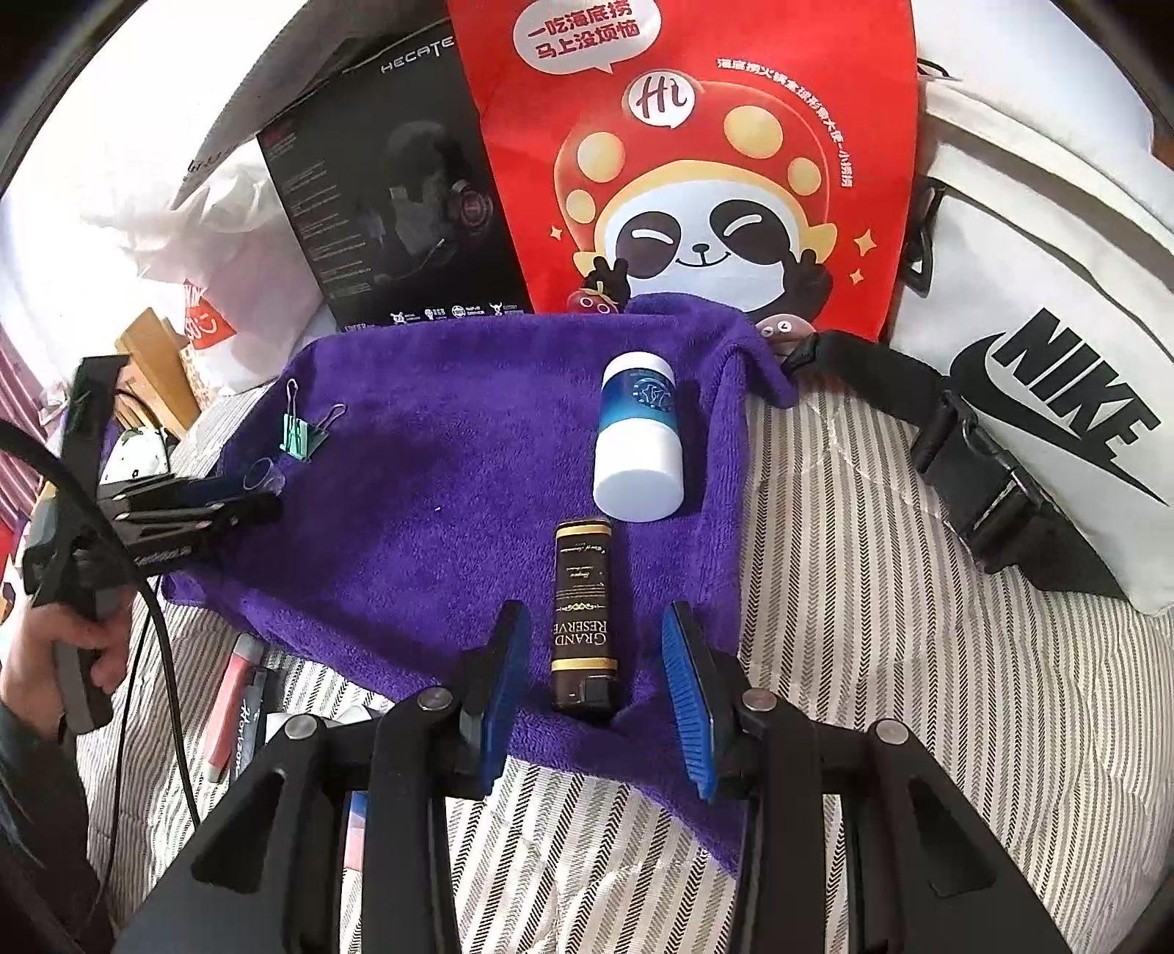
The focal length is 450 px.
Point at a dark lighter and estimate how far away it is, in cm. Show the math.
Location: (585, 632)
Edge pixels: (552, 622), (610, 620)
Apparent size = sqrt((610 - 552)**2 + (622 - 620)**2) = 58 px
Physical size ~ 2.1 cm
Distance = focal length * physical size / apparent size = 450 * 2.1 / 58 = 16.3 cm
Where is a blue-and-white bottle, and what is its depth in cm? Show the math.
Location: (639, 448)
Edge pixels: (596, 437), (679, 437)
Apparent size = 679 - 596 = 83 px
Physical size ~ 3.3 cm
Distance = focal length * physical size / apparent size = 450 * 3.3 / 83 = 17.9 cm
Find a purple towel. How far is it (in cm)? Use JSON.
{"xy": [456, 514], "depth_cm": 20.8}
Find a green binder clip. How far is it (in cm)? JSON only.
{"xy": [298, 435], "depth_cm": 25.6}
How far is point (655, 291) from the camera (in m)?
0.236
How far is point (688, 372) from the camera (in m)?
0.226
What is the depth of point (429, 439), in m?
0.245
